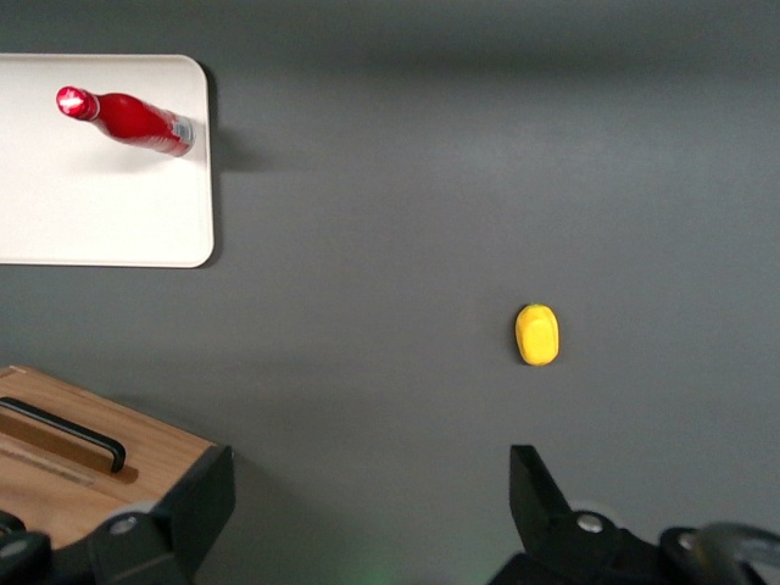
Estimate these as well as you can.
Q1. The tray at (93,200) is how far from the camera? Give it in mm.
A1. 620mm

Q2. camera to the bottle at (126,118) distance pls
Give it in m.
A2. 0.471m

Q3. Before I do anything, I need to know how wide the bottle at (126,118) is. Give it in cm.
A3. 4.8cm

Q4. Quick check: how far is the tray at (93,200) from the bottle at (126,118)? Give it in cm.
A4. 20.5cm

